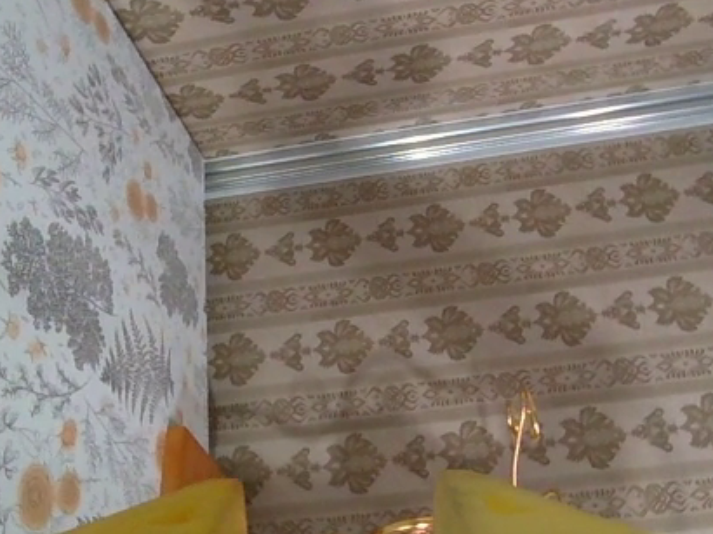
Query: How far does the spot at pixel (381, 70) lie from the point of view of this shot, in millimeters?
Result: about 792mm
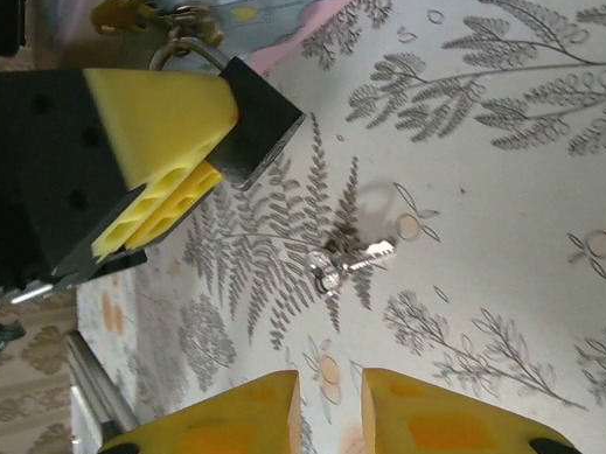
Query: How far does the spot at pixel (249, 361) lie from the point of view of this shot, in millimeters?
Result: about 219mm
